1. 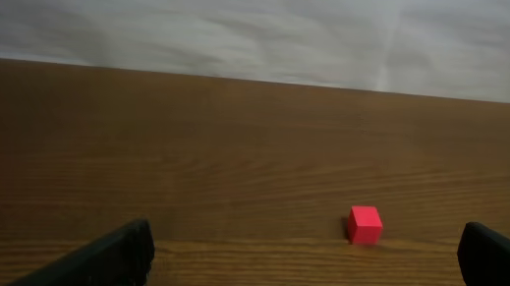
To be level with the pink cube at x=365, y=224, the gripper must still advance 16.6 centimetres.
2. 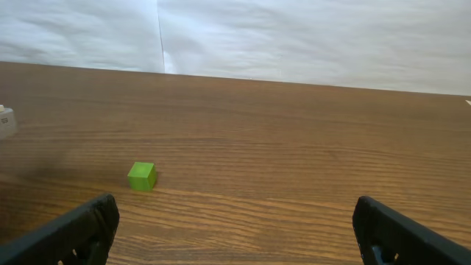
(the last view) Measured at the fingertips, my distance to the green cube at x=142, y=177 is 24.3 centimetres.
